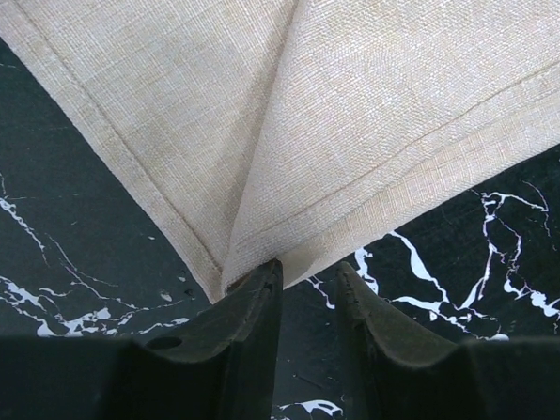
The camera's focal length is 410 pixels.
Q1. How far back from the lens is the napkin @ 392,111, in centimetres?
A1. ~14.7 cm

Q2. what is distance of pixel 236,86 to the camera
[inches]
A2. ~5.5 in

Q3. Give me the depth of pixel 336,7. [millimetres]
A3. ~130 mm

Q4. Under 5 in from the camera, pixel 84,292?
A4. no

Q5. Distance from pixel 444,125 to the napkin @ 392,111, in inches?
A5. ~0.9 in

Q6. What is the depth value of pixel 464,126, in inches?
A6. ~6.0 in

